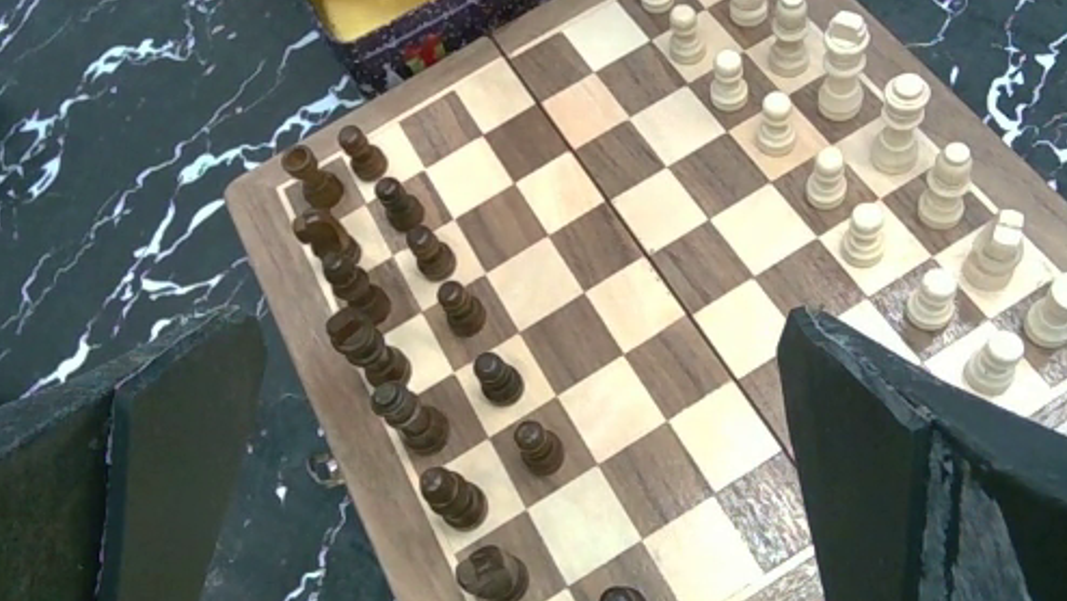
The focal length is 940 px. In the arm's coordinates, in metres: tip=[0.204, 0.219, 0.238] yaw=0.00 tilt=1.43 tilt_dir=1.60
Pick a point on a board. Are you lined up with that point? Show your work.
Board: at (666, 511)
Going straight down, the gripper lands at: (662, 570)
Gap right in the picture ≈ 0.003 m
Gap up in the picture ≈ 0.020 m
Picture right, in the arm's axes = (cos(yaw), sin(yaw)) = (cos(0.00), sin(0.00)) = (1.000, 0.000)
Picture up, in the arm's axes = (-sin(yaw), cos(yaw)) = (0.000, 1.000)
Move = gap right × picture right + gap up × picture up = 0.003 × (1.000, 0.000) + 0.020 × (0.000, 1.000) = (0.003, 0.020) m
Goal = tip + move = (0.204, 0.219) + (0.003, 0.020) = (0.207, 0.239) m
Distance to move = √(0.003² + 0.020²) = 0.02022 m
Lined up (within 0.02 m)? 0.02022 ≥ 0.02, so no
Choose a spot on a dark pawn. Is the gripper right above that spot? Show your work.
Dark pawn: at (620, 599)
Going straight down, the gripper lands at: (662, 570)
Gap right in the picture ≈ -0.011 m
Gap up in the picture ≈ -0.012 m
Picture right, in the arm's axes = (cos(yaw), sin(yaw)) = (cos(0.00), sin(0.00)) = (1.000, 0.000)
Picture up, in the arm's axes = (-sin(yaw), cos(yaw)) = (0.000, 1.000)
Move = gap right × picture right + gap up × picture up = -0.011 × (1.000, 0.000) + (-0.012) × (0.000, 1.000) = (-0.011, -0.012) m
Goal = tip + move = (0.204, 0.219) + (-0.011, -0.012) = (0.193, 0.207) m
Distance to move = √((-0.011)² + (-0.012)²) = 0.016 m
Lined up (within 0.02 m)? 0.016 < 0.02, so yes
